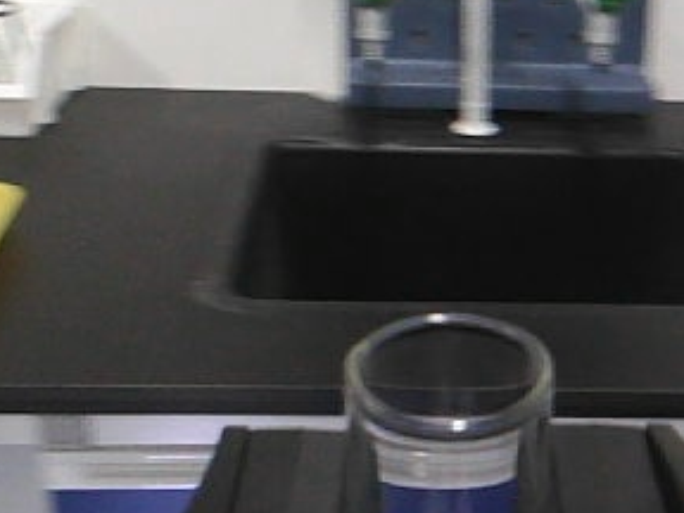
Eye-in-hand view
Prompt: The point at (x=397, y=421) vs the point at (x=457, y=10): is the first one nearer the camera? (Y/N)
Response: Y

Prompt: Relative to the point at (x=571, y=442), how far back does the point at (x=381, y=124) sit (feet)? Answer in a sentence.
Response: The point at (x=381, y=124) is more remote from the camera than the point at (x=571, y=442) by 4.3 feet.

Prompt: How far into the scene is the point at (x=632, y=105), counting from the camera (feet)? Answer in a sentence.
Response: From where the picture was taken, the point at (x=632, y=105) is about 4.7 feet away.

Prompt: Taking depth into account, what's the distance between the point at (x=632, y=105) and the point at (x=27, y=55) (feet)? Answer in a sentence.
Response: In the real scene, the point at (x=632, y=105) and the point at (x=27, y=55) are separated by 2.4 feet, point to point.

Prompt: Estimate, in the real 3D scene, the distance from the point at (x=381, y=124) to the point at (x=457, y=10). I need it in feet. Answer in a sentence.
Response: In the real scene, the point at (x=381, y=124) and the point at (x=457, y=10) are separated by 0.6 feet, point to point.

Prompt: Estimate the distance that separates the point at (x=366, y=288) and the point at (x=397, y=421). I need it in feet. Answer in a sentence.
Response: The point at (x=366, y=288) and the point at (x=397, y=421) sit about 4.3 feet from each other.

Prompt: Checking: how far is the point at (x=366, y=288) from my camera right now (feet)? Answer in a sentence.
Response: The camera is separated from the point at (x=366, y=288) by 4.6 feet.

